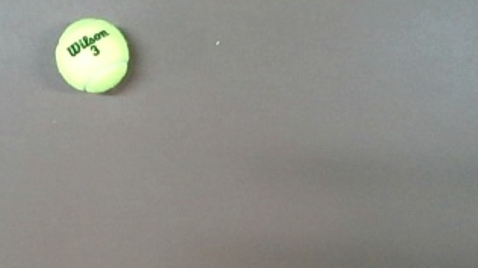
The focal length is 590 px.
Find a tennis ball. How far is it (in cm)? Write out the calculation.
Pixel: (94, 50)
Endpoints: (58, 46), (127, 64)
Span in pixels = sqrt((127 - 58)^2 + (64 - 46)^2) = 71 px
Physical span ≈ 6.6 cm
Distance from the camera = focal length * physical span / span in pixels = 590 * 6.6 / 71 = 54.8 cm
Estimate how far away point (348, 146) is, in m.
0.61
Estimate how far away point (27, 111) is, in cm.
61.0
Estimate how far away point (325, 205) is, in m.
0.62
